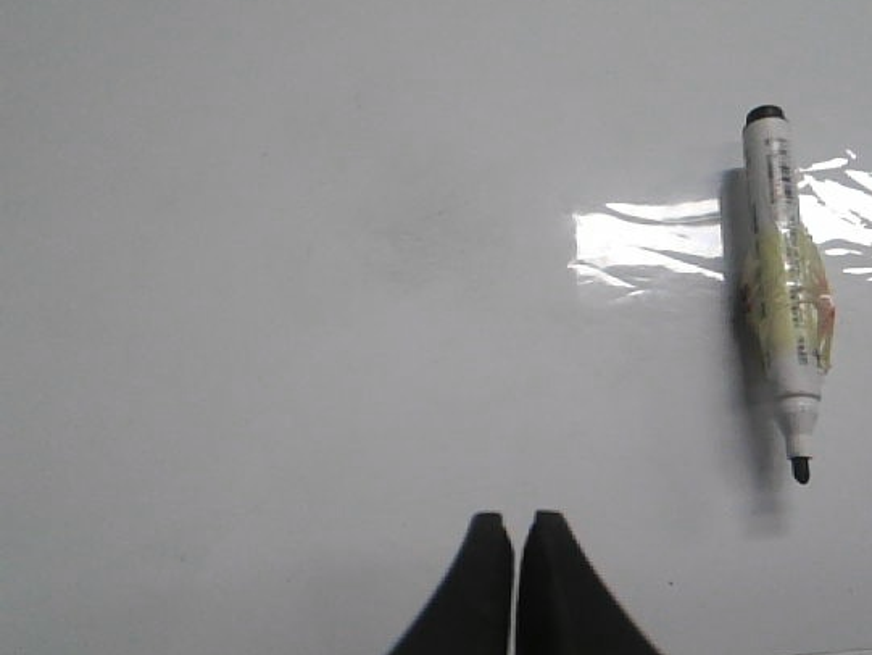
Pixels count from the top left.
Input: How far is it from the fingertips to the marker (meters)?
Output: approximately 0.168 m
